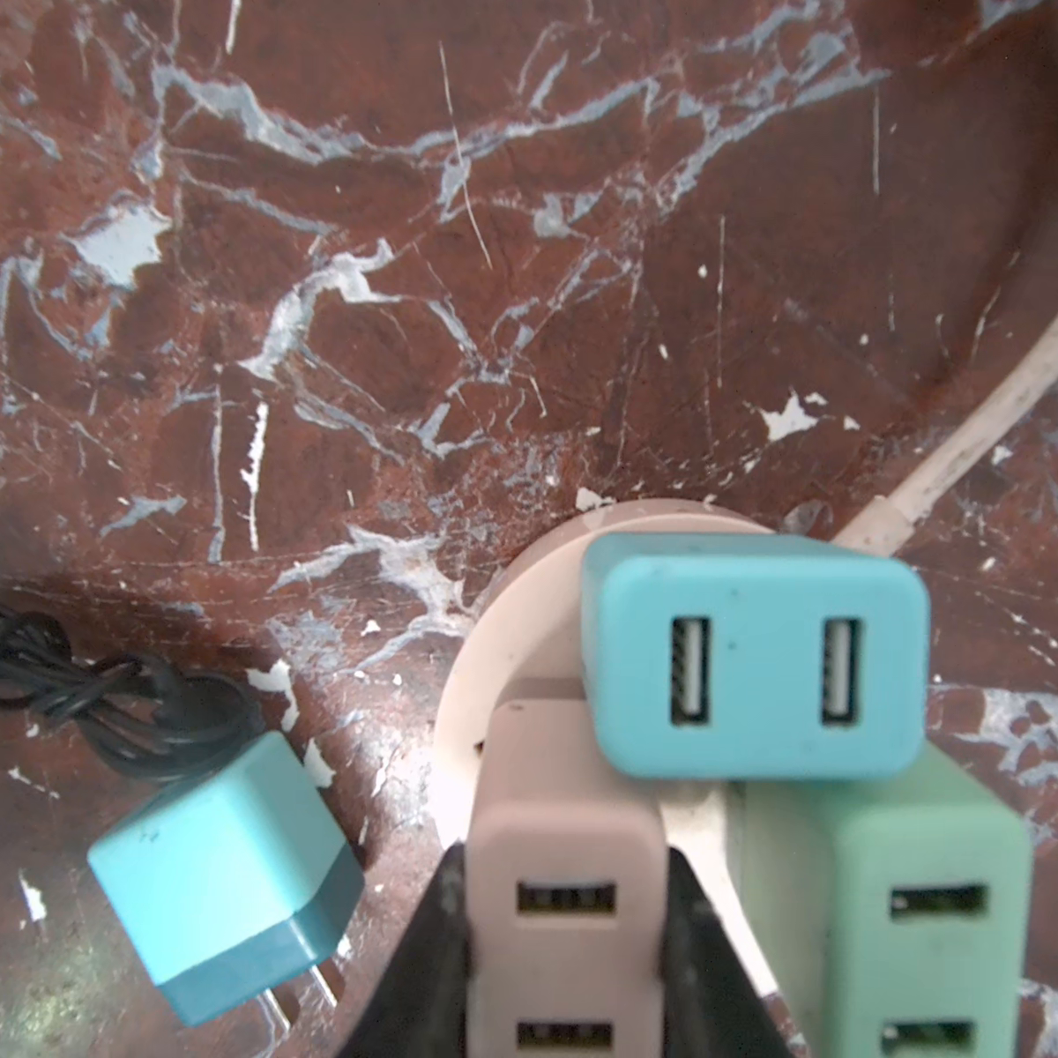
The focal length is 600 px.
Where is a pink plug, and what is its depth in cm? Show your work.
Pixel: (566, 880)
Endpoints: (466, 874), (666, 874)
Apparent span = 666 - 466 = 200 px
Actual span: about 2.7 cm
Depth = focal length * actual span / apparent span = 600 * 2.7 / 200 = 8.1 cm
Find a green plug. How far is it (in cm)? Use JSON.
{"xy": [923, 897], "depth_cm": 8.1}
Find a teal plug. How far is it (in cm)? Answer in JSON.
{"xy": [753, 651], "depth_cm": 8.3}
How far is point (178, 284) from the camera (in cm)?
13.6
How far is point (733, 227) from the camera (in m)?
0.135
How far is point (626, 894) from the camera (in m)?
0.080
